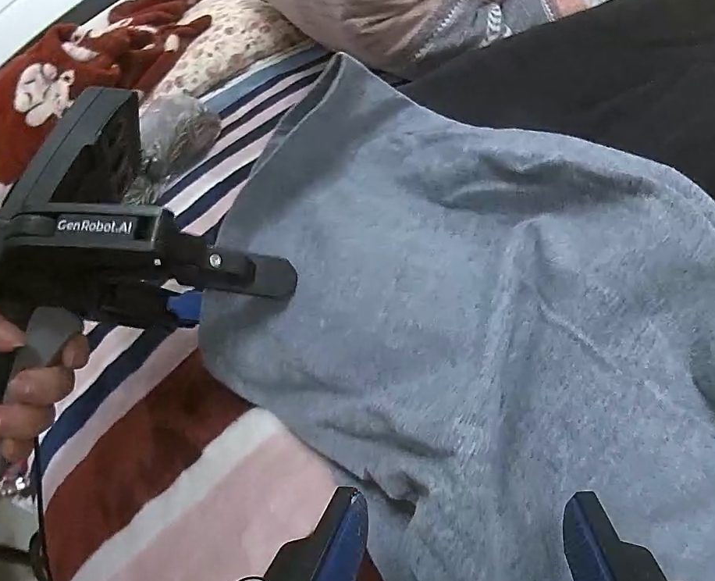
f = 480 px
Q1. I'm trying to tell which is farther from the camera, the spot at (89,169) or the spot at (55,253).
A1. spot at (89,169)

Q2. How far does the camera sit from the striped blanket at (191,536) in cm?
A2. 20.7

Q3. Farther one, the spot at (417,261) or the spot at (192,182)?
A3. spot at (192,182)

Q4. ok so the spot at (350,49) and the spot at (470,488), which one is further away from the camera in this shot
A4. spot at (350,49)

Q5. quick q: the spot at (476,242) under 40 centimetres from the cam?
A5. Yes

